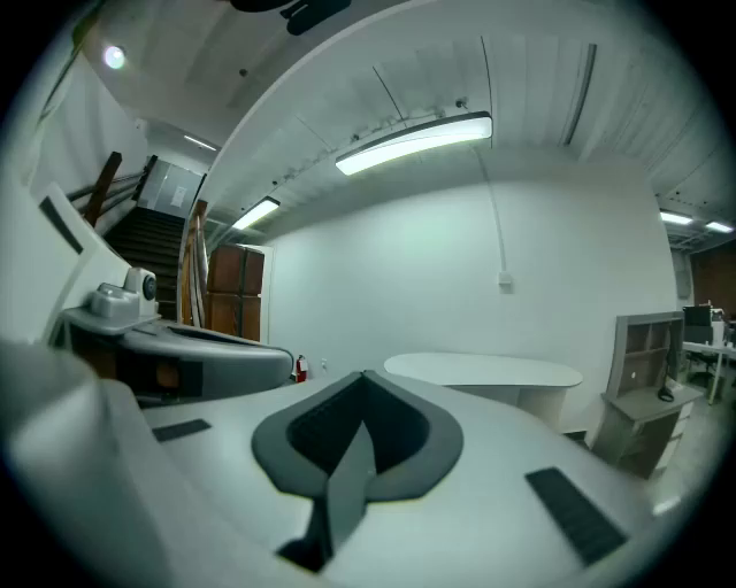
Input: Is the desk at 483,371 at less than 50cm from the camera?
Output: No.
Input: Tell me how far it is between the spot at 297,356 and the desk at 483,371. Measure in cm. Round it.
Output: 215cm.
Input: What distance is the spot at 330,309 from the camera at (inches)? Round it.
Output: 75in.
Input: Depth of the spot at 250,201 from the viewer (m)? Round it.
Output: 2.14m.
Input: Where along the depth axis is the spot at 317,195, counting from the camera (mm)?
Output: 2177mm.
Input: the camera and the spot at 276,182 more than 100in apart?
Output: No.
